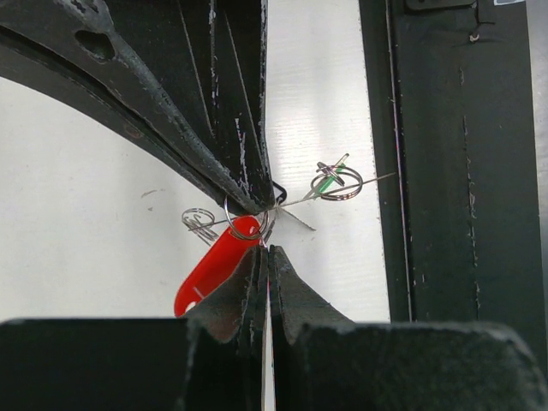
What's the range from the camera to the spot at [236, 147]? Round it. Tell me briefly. The camera is 13cm from the spot at [236, 147].
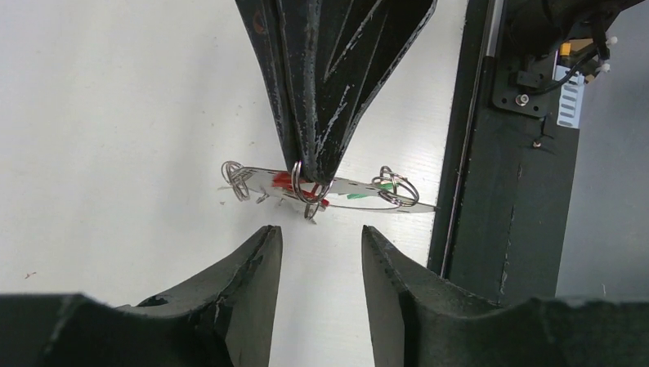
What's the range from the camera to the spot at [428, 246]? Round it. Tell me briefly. The camera is 40cm from the spot at [428, 246].
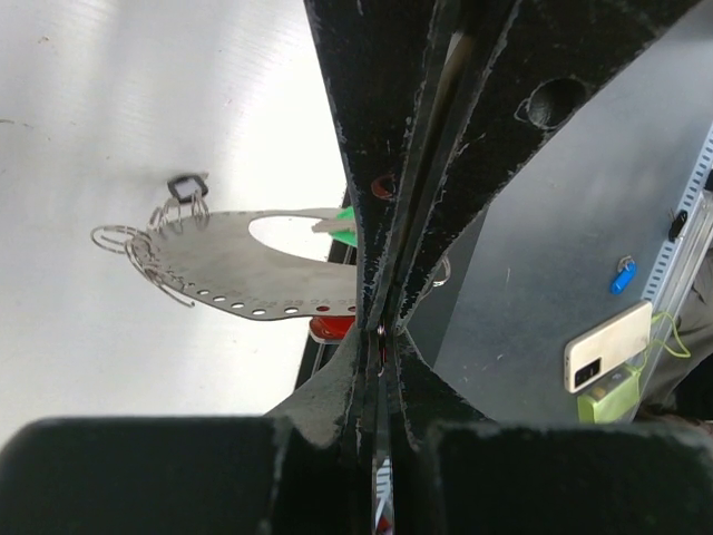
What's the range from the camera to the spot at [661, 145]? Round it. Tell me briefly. The camera is 58cm from the spot at [661, 145].
